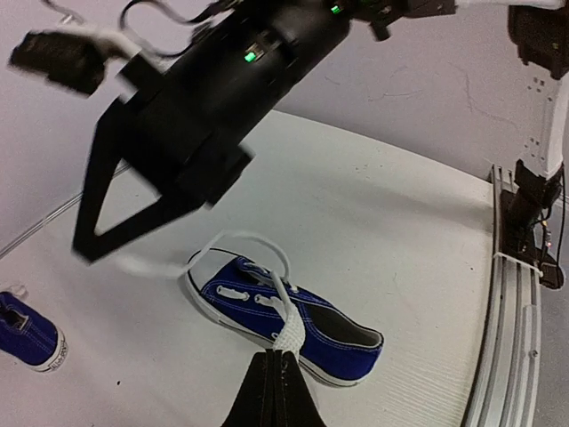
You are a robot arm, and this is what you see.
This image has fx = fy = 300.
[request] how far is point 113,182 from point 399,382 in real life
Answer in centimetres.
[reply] 59.5 cm.
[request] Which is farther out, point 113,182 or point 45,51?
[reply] Point 113,182.
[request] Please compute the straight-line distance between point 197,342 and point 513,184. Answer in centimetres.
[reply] 70.9 cm.
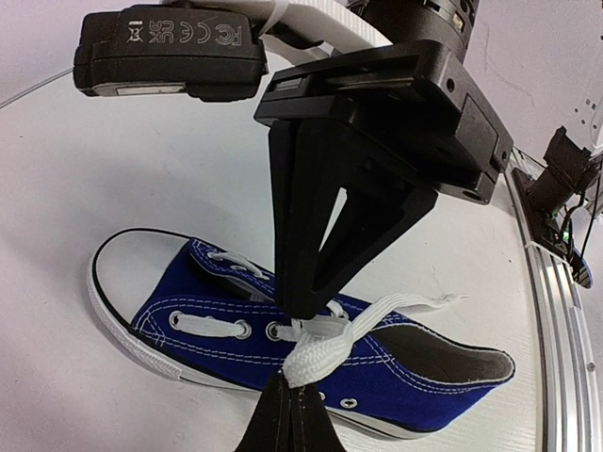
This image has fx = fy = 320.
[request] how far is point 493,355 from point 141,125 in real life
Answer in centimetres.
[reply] 37.7 cm.
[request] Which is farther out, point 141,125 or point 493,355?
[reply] Point 141,125.
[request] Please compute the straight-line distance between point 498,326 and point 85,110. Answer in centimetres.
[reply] 51.2 cm.
